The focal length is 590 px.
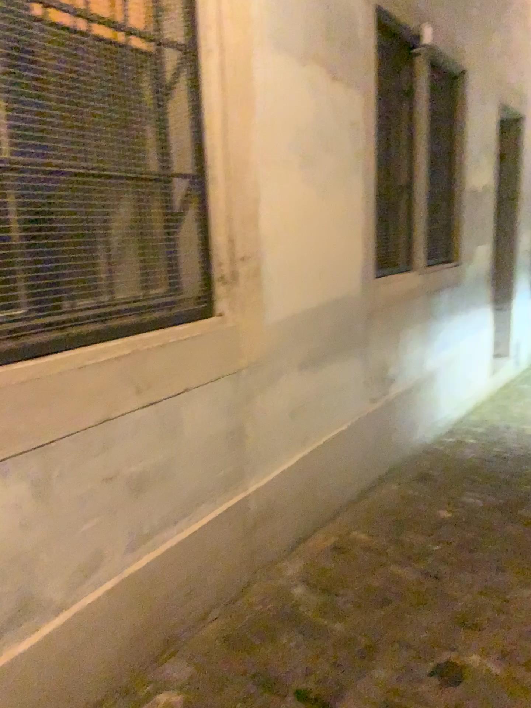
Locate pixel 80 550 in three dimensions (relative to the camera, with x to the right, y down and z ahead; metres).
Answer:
(-0.46, 0.51, 1.47)

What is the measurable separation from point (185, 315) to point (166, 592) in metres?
0.84

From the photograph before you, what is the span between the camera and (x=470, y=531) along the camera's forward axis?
2.64 m

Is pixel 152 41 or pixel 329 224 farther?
pixel 329 224

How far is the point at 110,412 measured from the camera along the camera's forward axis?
1.52 m

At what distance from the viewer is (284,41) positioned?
6.99 ft

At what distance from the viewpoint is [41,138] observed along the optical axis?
1.41 meters

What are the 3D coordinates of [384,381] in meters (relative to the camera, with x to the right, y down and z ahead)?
(0.67, 0.20, 3.30)

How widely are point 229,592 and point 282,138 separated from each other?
1.64 meters

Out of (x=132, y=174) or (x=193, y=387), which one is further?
(x=193, y=387)

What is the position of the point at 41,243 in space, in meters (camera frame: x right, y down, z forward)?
(-0.54, -0.25, 1.45)

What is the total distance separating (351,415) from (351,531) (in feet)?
1.87

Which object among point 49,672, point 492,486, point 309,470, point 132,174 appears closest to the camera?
point 49,672

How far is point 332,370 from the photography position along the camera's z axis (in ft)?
8.84

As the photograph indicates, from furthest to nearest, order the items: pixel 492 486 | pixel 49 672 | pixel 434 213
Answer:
pixel 434 213, pixel 492 486, pixel 49 672

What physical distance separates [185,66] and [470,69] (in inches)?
129

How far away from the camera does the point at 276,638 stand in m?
1.85

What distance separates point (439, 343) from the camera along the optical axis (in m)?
4.23

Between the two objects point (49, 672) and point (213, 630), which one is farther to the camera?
point (213, 630)

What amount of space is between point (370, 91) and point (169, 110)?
1443mm

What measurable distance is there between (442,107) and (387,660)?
3.59 metres

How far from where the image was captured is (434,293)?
13.4ft

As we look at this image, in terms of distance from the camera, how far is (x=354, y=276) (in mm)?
2855
